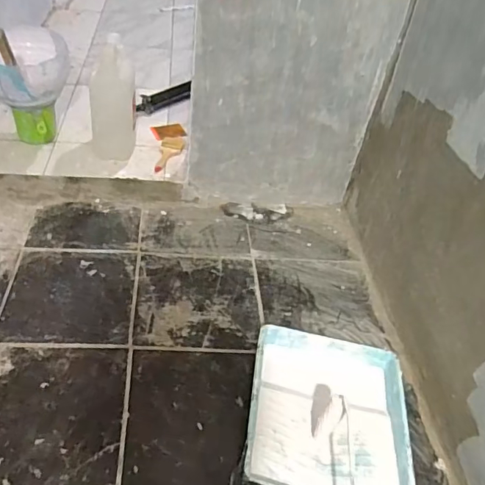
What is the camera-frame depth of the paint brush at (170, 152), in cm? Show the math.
Opposite edges: (154, 168), (185, 140)
Actual span across the line of sight ≈ 13.0 cm
Span in pixels = √((185 − 154)² + (168 − 140)²) = 42 px
Focal length ≈ 480 px
Depth = focal length × actual span ÷ span in pixels = 480 × 13.0 ÷ 42 = 148.6 cm
